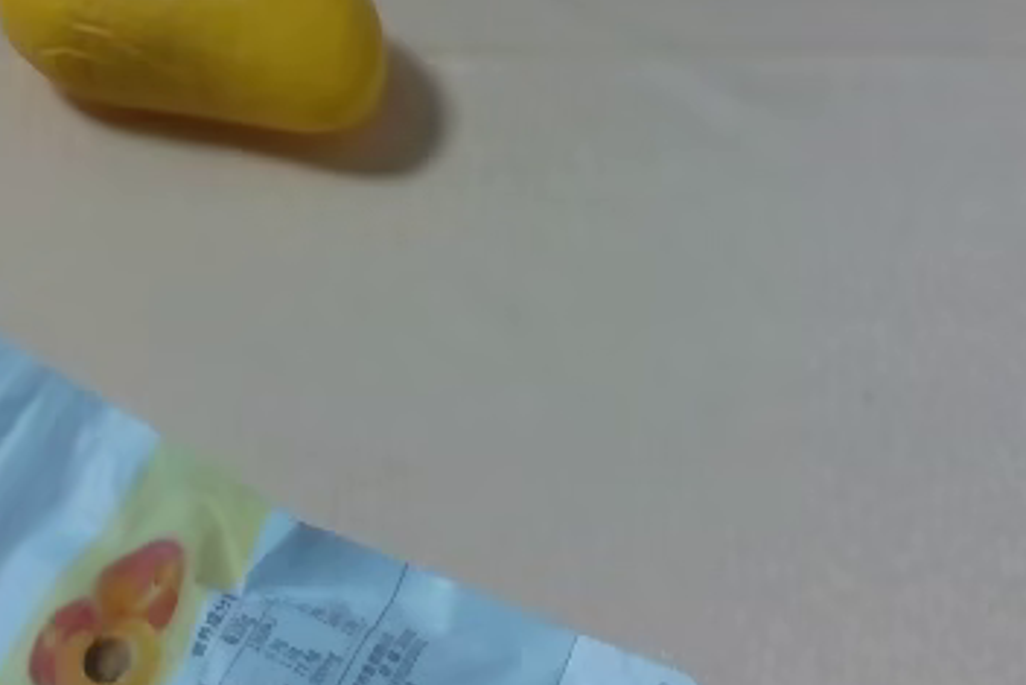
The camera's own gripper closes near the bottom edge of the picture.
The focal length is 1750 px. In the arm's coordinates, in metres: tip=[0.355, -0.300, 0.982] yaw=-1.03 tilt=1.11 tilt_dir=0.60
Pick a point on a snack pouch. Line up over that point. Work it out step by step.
Snack pouch: at (228, 674)
Spot straight below the gripper: below the picture
Offset right in the picture: about -0.069 m
Offset up in the picture: about 0.111 m
Picture right, in the arm's axes = (cos(yaw), sin(yaw)) = (cos(-1.03), sin(-1.03)) = (0.515, -0.857)
Picture up, in the arm's axes = (-sin(yaw), cos(yaw)) = (0.857, 0.515)
Move = offset right * picture right + offset up * picture up = -0.069 * (0.515, -0.857) + 0.111 * (0.857, 0.515) = (0.060, 0.116) m
Target = tip + move = (0.355, -0.300) + (0.060, 0.116) = (0.415, -0.184) m
Distance to move = sqrt(0.060^2 + 0.116^2) = 0.131 m
Lined up before moving (within 0.02 m)? 0.131 >= 0.02, so no
